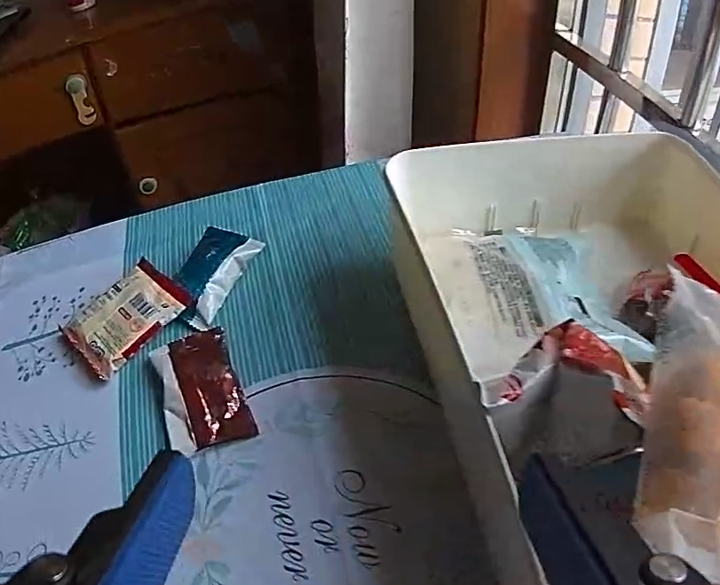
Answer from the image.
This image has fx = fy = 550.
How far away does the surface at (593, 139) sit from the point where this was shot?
36 centimeters, roughly.
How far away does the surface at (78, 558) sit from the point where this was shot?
7 centimeters, roughly.
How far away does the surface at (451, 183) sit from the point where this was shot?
36 centimeters, roughly.
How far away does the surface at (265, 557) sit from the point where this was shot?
26 centimeters, roughly.
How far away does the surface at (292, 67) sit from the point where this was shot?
83 centimeters, roughly.
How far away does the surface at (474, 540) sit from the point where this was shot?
26 centimeters, roughly.
